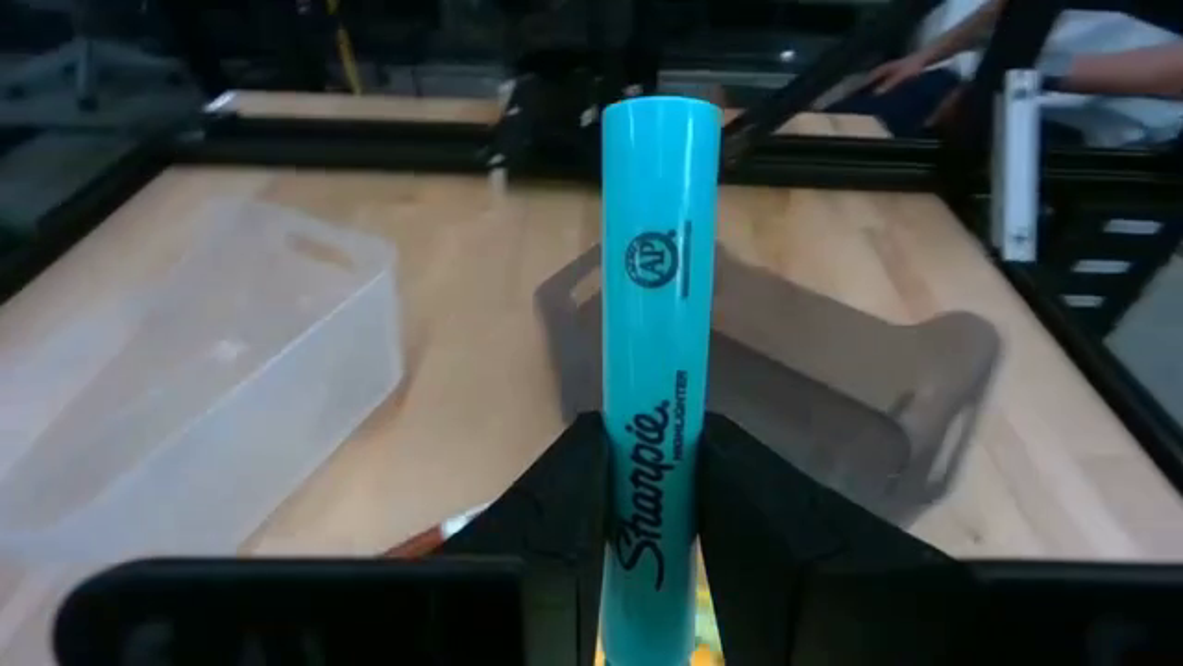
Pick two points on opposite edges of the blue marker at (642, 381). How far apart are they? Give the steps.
Actual size ≈ 1.5 cm
Edge pixels: (605, 381), (705, 381)
Size in pixels = 705 − 605 = 100 px
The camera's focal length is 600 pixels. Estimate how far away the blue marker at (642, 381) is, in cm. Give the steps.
Distance from the camera = focal length × actual size ÷ size in pixels = 600 × 1.5 ÷ 100 = 9.0 cm
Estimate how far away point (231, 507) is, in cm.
26.2
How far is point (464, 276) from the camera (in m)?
0.433
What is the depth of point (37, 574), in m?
0.263
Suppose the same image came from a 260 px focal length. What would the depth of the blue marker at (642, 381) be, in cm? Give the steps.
Distance from the camera = focal length × actual size ÷ size in pixels = 260 × 1.5 ÷ 100 = 3.9 cm
